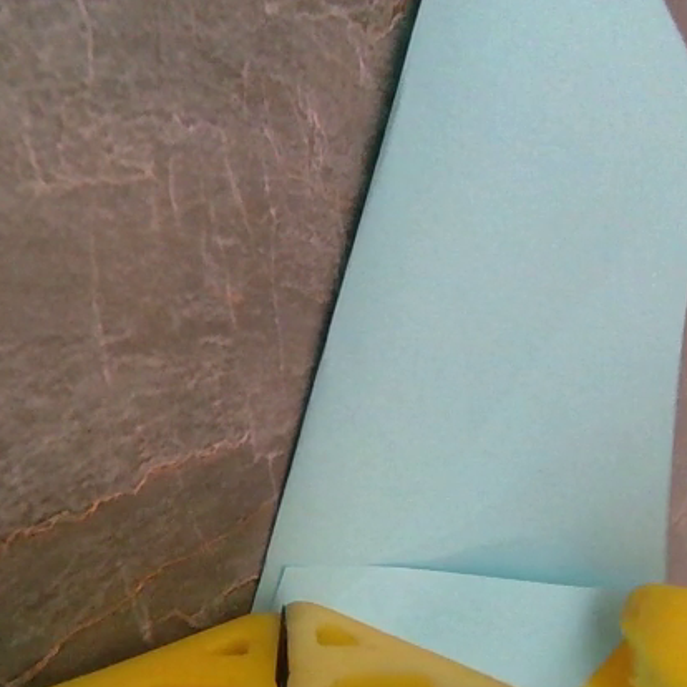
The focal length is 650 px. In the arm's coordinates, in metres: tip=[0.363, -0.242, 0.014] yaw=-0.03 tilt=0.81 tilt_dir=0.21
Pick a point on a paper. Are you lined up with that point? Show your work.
Paper: at (493, 405)
Going straight down, the gripper lands at: (264, 633)
Offset right in the picture ≈ 0.056 m
Offset up in the picture ≈ 0.023 m
Picture right, in the arm's axes = (cos(yaw), sin(yaw)) = (cos(-0.03), sin(-0.03)) = (1.000, -0.030)
Picture up, in the arm's axes = (-sin(yaw), cos(yaw)) = (0.030, 1.000)
Move = offset right * picture right + offset up * picture up = 0.056 * (1.000, -0.030) + 0.023 * (0.030, 1.000) = (0.057, 0.021) m
Target = tip + move = (0.363, -0.242) + (0.057, 0.021) = (0.420, -0.221) m
Length of the move = sqrt(0.057^2 + 0.021^2) = 0.061 m
Lined up (within 0.02 m)? 0.061 >= 0.02, so no
